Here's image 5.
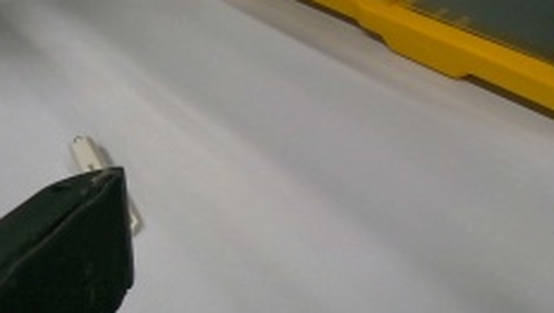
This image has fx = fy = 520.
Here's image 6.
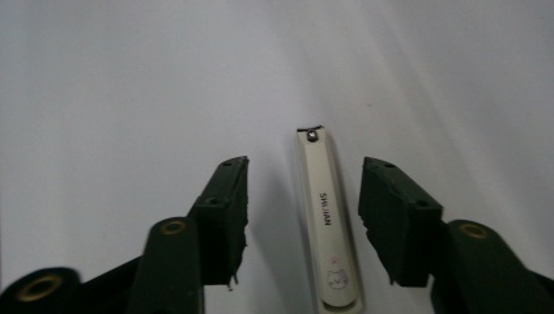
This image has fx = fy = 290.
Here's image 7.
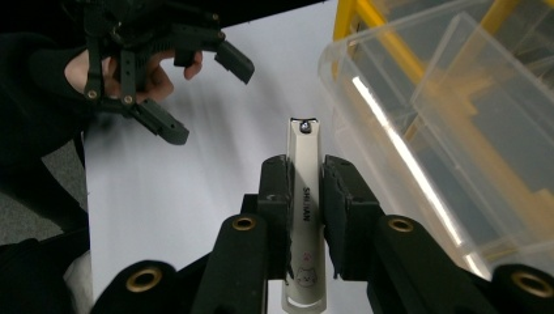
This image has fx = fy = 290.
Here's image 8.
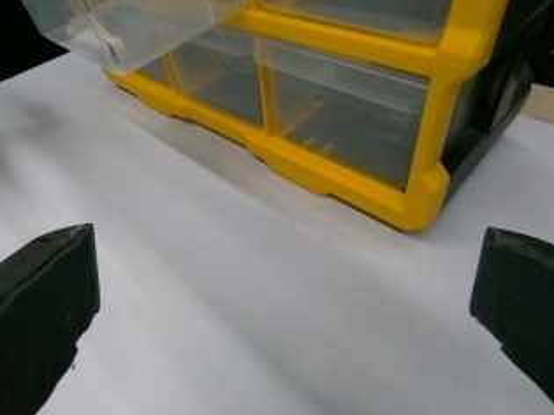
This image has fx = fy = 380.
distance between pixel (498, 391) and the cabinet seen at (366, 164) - 142 millimetres
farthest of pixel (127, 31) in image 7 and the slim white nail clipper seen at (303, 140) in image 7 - pixel (127, 31) in image 7
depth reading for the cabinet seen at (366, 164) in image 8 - 257 millimetres
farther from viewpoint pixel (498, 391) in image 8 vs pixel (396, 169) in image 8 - pixel (396, 169) in image 8
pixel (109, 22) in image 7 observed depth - 211 millimetres
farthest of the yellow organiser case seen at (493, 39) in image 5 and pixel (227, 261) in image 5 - the yellow organiser case seen at (493, 39) in image 5
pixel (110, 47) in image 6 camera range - 150 millimetres
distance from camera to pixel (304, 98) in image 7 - 367 millimetres
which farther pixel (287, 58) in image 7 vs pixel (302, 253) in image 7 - pixel (287, 58) in image 7
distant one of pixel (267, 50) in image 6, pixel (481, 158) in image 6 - pixel (267, 50) in image 6
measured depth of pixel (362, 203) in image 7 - 69 millimetres
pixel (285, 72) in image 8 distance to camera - 236 millimetres
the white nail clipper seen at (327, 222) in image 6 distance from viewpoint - 104 millimetres
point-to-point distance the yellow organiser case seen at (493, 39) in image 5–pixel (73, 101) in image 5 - 253 millimetres
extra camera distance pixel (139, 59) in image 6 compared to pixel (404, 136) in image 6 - 23 millimetres
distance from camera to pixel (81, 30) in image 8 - 202 millimetres
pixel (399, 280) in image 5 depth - 209 millimetres
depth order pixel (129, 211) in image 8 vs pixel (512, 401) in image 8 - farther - pixel (129, 211) in image 8
